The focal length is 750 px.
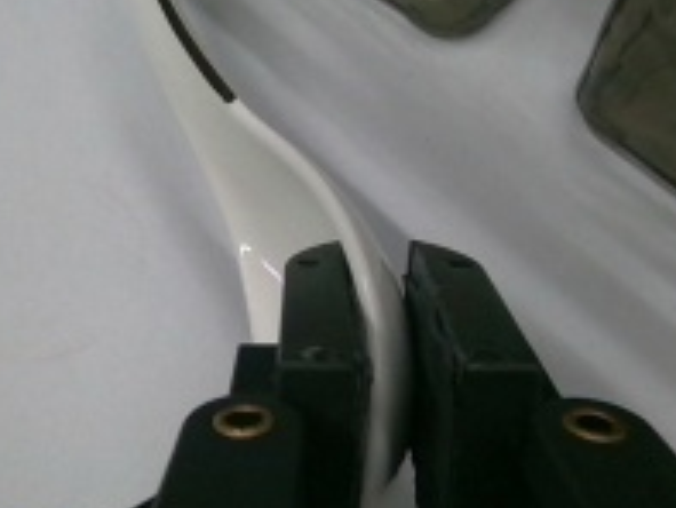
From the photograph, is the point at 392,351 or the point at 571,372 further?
the point at 571,372

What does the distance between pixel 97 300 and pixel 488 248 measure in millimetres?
75

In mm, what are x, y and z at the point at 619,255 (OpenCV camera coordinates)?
(51, 0, 140)

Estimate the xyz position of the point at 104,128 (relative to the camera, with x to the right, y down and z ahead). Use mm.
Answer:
(-50, -27, 157)

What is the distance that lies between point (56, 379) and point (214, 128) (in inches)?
2.12

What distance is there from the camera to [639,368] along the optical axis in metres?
0.130

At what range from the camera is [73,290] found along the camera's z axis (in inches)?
5.56

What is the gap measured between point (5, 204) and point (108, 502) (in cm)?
6.6

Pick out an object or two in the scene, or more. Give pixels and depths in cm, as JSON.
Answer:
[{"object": "white spoon", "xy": [217, 118], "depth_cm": 12.8}]

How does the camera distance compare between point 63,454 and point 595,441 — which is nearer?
point 595,441

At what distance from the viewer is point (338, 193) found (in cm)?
10.6

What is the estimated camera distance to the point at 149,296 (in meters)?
0.140

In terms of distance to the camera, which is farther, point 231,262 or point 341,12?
point 341,12

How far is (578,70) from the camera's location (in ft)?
0.518

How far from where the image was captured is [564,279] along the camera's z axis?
0.452 feet

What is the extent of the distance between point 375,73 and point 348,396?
0.330 ft

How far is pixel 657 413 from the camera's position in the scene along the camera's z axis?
0.127m

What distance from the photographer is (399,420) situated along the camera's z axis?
3.55 inches
